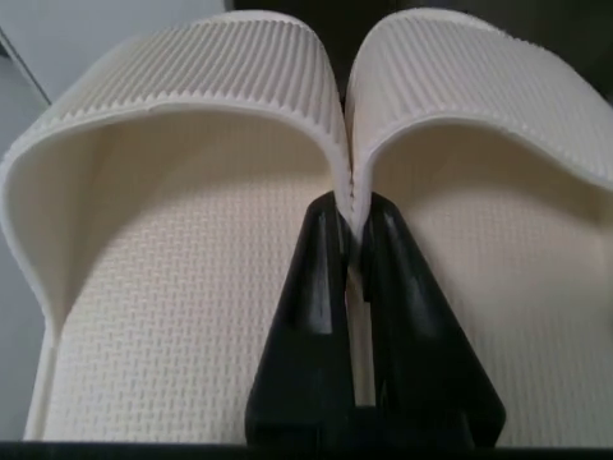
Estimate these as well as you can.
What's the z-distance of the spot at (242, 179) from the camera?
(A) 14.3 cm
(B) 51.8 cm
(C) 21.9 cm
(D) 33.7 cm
(C) 21.9 cm
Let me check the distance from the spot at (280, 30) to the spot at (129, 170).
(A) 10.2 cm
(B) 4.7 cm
(A) 10.2 cm
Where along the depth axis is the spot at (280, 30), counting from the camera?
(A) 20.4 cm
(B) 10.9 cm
(A) 20.4 cm
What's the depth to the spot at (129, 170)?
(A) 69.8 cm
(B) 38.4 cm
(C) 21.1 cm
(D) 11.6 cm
(C) 21.1 cm
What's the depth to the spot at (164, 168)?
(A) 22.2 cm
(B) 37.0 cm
(A) 22.2 cm
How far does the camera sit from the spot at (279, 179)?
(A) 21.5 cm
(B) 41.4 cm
(A) 21.5 cm
